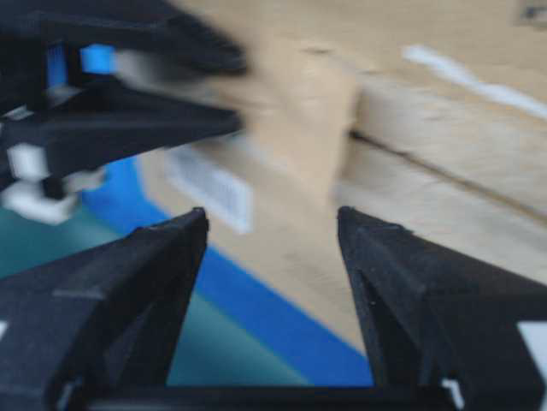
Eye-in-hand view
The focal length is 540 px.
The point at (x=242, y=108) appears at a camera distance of 0.19 m.
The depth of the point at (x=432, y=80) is 0.12 m.
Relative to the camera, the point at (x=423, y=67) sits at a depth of 0.12 m.
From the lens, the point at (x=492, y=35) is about 0.11 m away.
